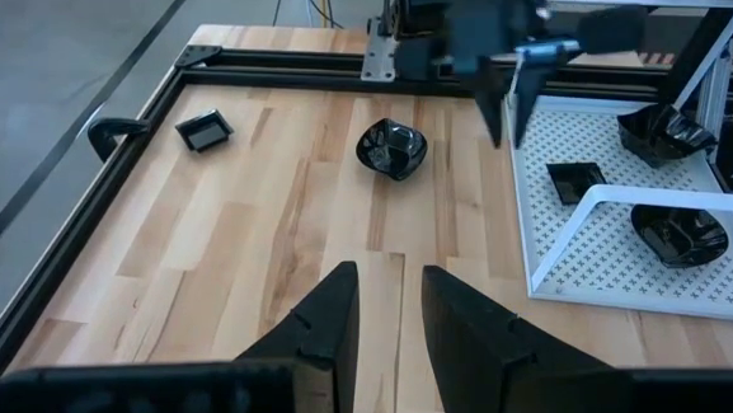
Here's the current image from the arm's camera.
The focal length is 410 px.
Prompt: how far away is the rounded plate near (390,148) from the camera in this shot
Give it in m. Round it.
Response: ~0.52 m

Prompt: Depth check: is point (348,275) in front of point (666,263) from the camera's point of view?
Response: yes

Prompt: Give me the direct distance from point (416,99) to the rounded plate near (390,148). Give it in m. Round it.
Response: ~0.13 m

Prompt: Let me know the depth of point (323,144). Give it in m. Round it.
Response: ~0.55 m

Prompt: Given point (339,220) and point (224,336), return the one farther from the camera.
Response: point (339,220)

